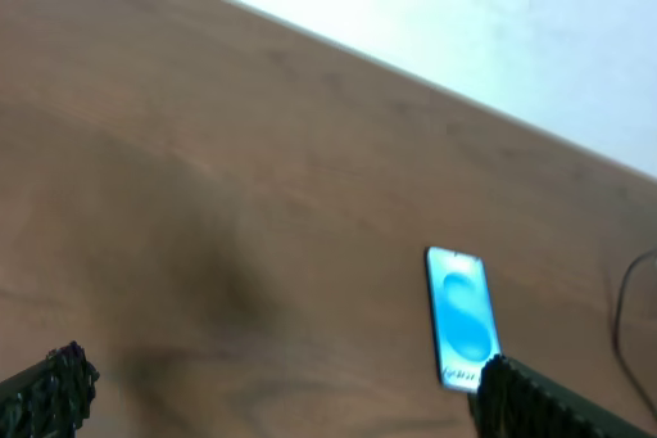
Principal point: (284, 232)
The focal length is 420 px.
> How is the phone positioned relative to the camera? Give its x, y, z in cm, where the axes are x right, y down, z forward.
(18.8, 11.2, 43.4)
